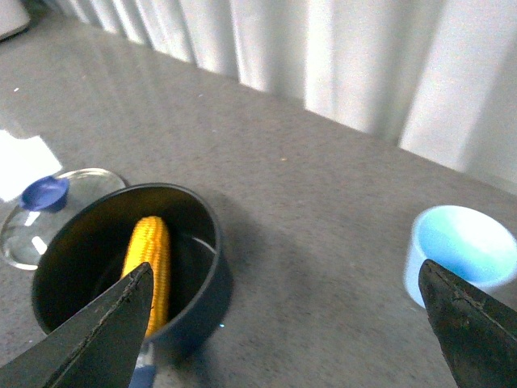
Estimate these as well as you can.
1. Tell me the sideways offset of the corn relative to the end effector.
The lateral shift required before the jaws line up with the corn is 12.3 cm to the left.
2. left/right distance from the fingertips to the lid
The side offset from the fingertips to the lid works out to 26.9 cm to the left.
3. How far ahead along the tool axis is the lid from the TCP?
In the pointing direction, the distance still to close between the jaws and the lid is 27.1 cm.
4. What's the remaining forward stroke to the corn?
The along-axis distance from the fingertips to the corn works out to 19.0 cm.
